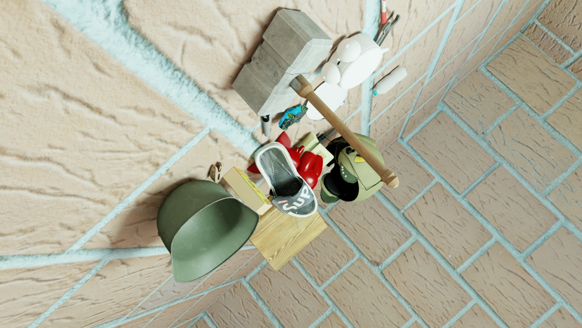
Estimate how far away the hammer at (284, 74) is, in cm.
67.5
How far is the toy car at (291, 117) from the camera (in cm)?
102.5
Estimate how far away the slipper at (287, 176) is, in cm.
113.4
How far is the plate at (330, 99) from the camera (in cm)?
109.0
